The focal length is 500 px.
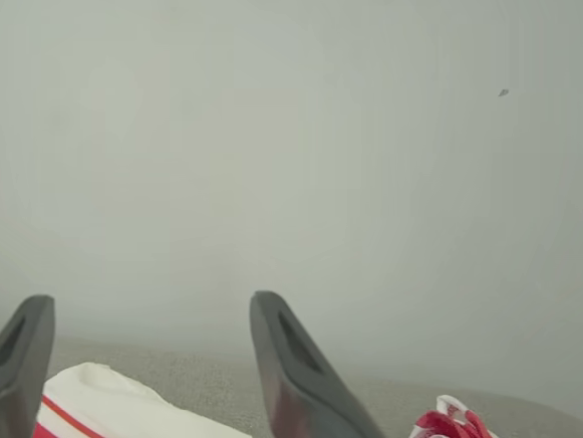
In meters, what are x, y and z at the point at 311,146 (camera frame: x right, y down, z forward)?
(0.016, -0.064, 0.464)

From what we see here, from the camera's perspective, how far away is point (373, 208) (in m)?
0.487

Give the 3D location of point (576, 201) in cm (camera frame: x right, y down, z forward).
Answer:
(24.5, -1.2, 50.0)

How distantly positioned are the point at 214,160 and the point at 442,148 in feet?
0.645

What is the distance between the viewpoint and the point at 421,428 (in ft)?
0.870

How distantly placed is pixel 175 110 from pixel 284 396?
15.50 inches

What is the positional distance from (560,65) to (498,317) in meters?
0.229

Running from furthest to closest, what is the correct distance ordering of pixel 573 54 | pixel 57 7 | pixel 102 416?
pixel 573 54, pixel 57 7, pixel 102 416

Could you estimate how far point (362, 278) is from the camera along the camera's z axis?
0.508 metres

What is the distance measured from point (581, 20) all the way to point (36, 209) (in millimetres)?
489

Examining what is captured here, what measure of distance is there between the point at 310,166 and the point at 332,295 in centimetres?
13.3

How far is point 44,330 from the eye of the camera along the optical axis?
3.62 inches

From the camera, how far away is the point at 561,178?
19.41 inches

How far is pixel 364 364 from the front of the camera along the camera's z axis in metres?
0.539

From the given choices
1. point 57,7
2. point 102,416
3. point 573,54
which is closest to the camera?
point 102,416

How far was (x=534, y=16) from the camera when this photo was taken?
0.452 metres

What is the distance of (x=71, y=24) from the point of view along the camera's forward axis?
0.413 m

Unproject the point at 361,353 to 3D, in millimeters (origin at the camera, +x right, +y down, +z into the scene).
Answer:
(74, 141, 535)

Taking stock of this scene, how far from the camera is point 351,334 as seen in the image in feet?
1.727

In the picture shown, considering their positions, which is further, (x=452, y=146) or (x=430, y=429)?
(x=452, y=146)

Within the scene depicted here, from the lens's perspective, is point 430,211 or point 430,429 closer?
point 430,429

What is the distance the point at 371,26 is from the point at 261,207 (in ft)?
0.556
